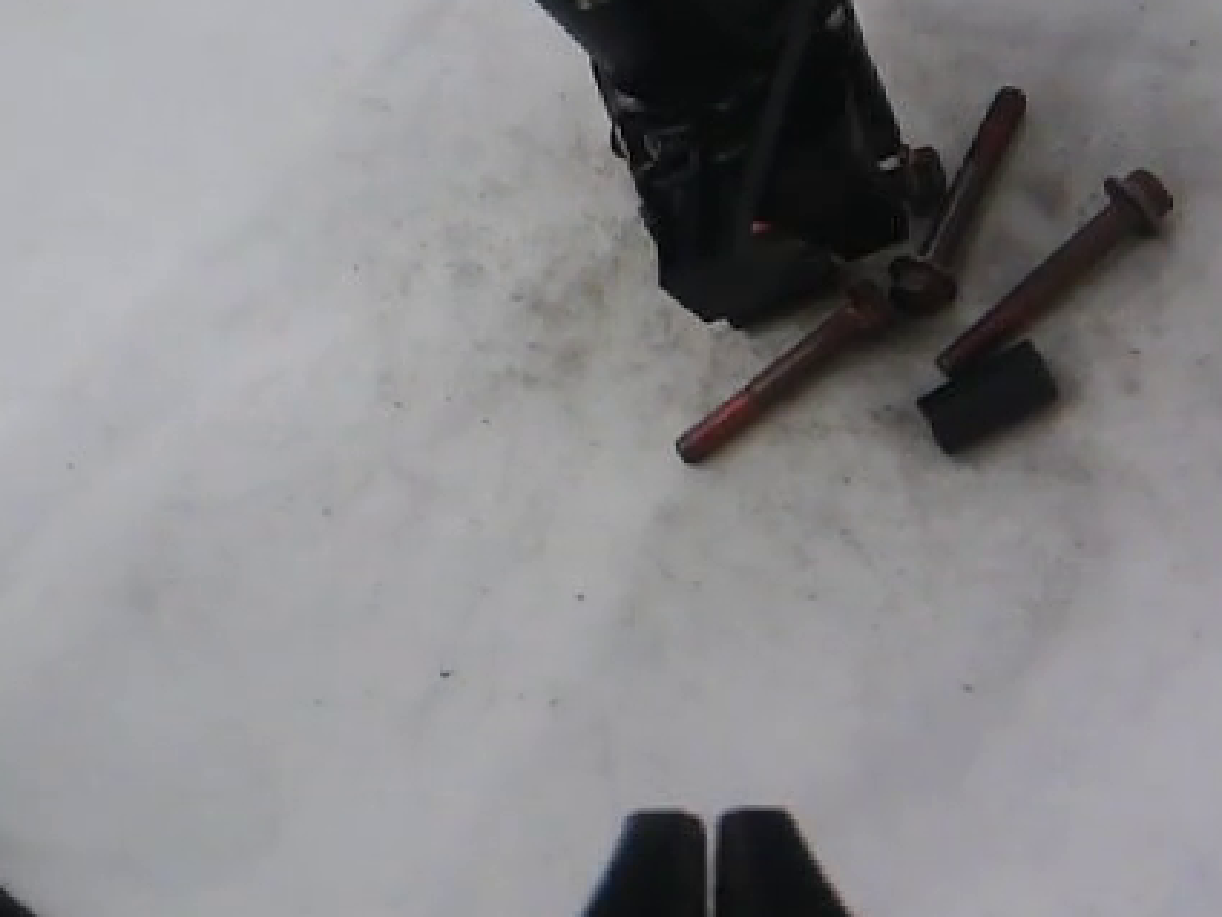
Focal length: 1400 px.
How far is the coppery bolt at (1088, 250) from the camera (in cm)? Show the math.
Real span ≈ 6.3 cm
Edge pixels: (986, 353), (1157, 182)
Apparent span = sqrt((1157 - 986)^2 + (353 - 182)^2) = 242 px
Distance from the camera = focal length * real span / apparent span = 1400 * 6.3 / 242 = 36.4 cm
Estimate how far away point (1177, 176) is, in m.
0.39
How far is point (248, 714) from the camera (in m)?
0.45
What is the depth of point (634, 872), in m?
0.10
